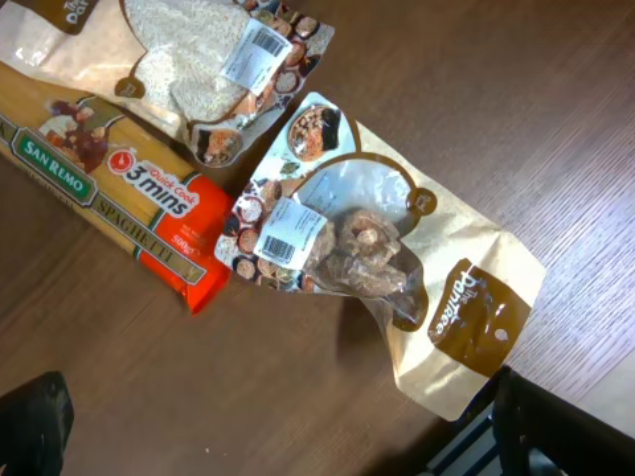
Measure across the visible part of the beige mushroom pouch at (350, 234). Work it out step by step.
Actual size ~ 22.4 cm
Endpoints: (257, 168), (510, 349)
Apparent size = sqrt((510 - 257)**2 + (349 - 168)**2) = 311 px
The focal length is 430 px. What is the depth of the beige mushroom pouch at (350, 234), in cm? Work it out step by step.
Depth = focal length * actual size / apparent size = 430 * 22.4 / 311 = 31.0 cm
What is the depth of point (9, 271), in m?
0.369
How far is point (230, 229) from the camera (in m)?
0.312
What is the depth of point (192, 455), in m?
0.366
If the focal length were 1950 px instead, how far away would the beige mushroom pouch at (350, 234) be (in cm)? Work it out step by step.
Depth = focal length * actual size / apparent size = 1950 * 22.4 / 311 = 140.5 cm
